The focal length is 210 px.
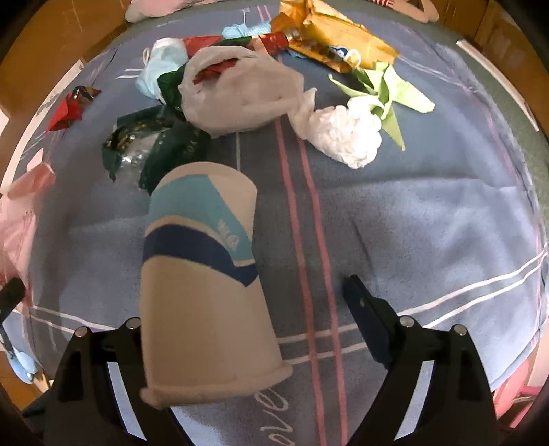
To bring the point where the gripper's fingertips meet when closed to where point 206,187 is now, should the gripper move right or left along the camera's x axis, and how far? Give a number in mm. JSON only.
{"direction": "left", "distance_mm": 27}

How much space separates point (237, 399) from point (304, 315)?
68mm

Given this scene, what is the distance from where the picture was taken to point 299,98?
0.095 m

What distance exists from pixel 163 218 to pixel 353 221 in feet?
0.342

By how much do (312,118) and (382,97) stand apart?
0.059 m

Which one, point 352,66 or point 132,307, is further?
point 352,66

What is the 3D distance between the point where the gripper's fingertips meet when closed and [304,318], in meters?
0.032

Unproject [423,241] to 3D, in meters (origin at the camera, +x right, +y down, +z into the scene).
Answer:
(0.104, 0.012, 0.117)

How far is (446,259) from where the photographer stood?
11.2 cm

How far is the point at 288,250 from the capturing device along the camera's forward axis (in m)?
0.119

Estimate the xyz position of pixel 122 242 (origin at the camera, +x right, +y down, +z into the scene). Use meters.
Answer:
(-0.107, 0.013, 0.123)

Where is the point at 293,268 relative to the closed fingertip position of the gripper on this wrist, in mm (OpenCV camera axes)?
(11, -11, -13)

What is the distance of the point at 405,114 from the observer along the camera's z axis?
0.154 m

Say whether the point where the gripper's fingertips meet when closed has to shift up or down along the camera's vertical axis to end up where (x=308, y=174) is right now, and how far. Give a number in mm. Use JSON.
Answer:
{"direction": "up", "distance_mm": 68}

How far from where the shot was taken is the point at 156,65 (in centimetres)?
13.8

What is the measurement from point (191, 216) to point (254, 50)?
0.573 ft

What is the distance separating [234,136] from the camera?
0.146 m

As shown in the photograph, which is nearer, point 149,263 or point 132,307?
point 149,263

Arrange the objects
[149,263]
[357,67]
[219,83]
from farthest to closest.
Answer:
[357,67]
[219,83]
[149,263]

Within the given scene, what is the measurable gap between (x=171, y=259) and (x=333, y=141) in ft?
0.358

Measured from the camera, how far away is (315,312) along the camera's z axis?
108 millimetres

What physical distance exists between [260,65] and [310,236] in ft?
0.356

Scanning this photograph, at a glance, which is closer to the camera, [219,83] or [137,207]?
[219,83]

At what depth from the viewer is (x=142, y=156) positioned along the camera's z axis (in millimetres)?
84

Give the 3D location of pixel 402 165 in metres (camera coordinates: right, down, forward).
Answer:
(0.100, -0.044, 0.136)

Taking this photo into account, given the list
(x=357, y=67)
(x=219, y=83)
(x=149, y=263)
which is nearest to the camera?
(x=149, y=263)

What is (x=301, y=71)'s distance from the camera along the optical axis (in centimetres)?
17.4
